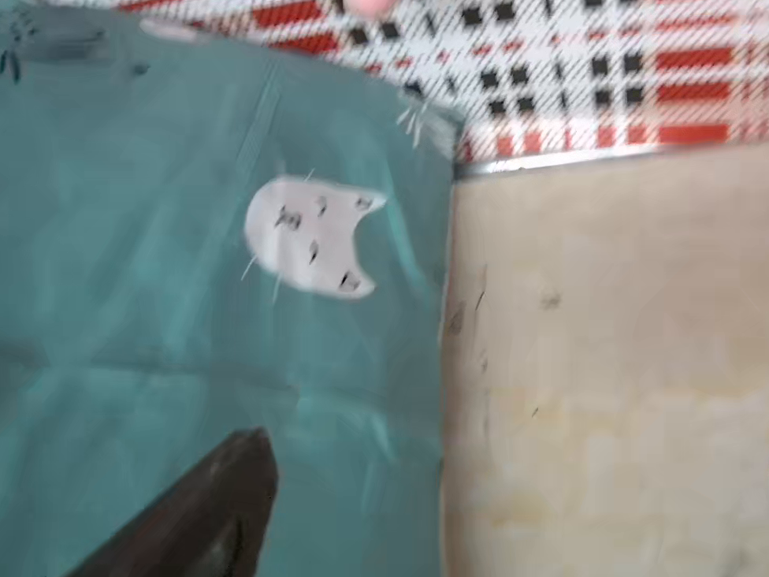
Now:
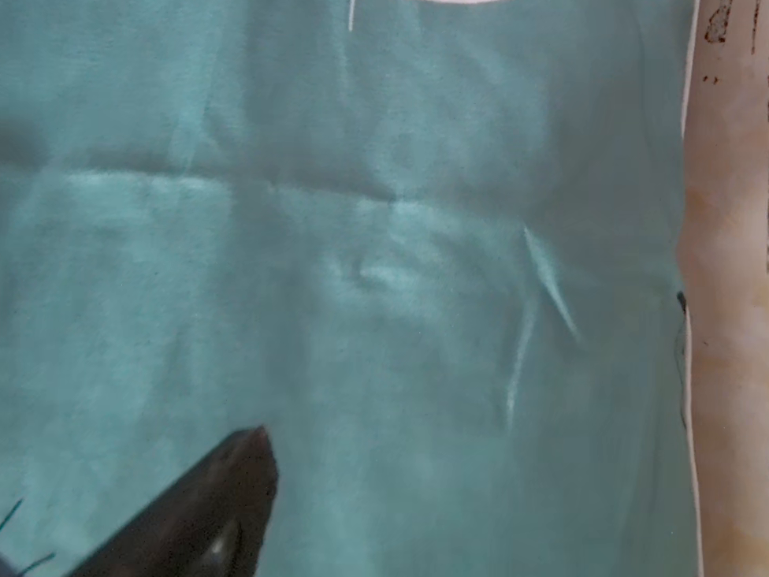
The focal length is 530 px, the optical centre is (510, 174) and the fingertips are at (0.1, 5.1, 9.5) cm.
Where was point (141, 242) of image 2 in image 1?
[141, 413]
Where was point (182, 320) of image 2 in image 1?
[173, 460]
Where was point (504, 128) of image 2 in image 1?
[360, 360]
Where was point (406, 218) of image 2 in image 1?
[306, 404]
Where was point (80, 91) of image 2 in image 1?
[89, 321]
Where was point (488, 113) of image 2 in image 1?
[351, 352]
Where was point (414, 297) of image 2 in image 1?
[310, 447]
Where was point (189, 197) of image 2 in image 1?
[177, 387]
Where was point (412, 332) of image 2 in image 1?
[310, 466]
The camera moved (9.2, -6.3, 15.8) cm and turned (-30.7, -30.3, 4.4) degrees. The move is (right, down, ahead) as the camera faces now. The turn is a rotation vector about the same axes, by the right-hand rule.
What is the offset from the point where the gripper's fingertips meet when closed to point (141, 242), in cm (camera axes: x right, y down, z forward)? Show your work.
In image 1: (141, 413)
Lens distortion: small
Corrected for the turn = (141, 413) rotated by (30.7, 30.3, -4.4) degrees = (490, 107)
Disparity in x = 490 - 141 = 349 px
Pixels from centre = 490 - 510 = -20 px
Depth = (focal length × move right - pixels from centre × move ahead) / disparity = (530 × 9.2 - (-20) × 15.8) / 349 = (4876 - (-316)) / 349 = 5192 / 349 = 14.9 cm
Right of the camera = (x - centre x) × depth / focal length = (141 - 510) × 14.9 / 530 = -10.4 cm
Down from the camera = (y - centre y) × depth / focal length = (242 - 174) × 14.9 / 530 = 1.9 cm
Offset = (right, down, depth) - fingertips = (-10.4, 1.9, 14.9) - (0.1, 5.1, 9.5) = (-10.5, -3.2, 5.4) cm
Would closing now pinch that exact spot? no
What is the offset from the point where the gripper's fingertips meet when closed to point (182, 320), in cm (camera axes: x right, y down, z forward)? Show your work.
In image 1: (173, 460)
Lens distortion: small
Corrected for the turn = (173, 460) rotated by (30.7, 30.3, -4.4) degrees = (519, 140)
Disparity in x = 519 - 182 = 337 px
Pixels from centre = 519 - 510 = 9 px
Depth = (focal length × move right - pixels from centre × move ahead) / disparity = (530 × 9.2 - 9 × 15.8) / 337 = (4876 - 142.2) / 337 = 4733.8 / 337 = 14.0 cm
Right of the camera ≈ -8.7 cm
Down from the camera ≈ 3.6 cm
Offset = (right, down, depth) - fingertips = (-8.7, 3.6, 14.0) - (0.1, 5.1, 9.5) = (-8.8, -1.5, 4.5) cm
Would closing now pinch that exact spot? no
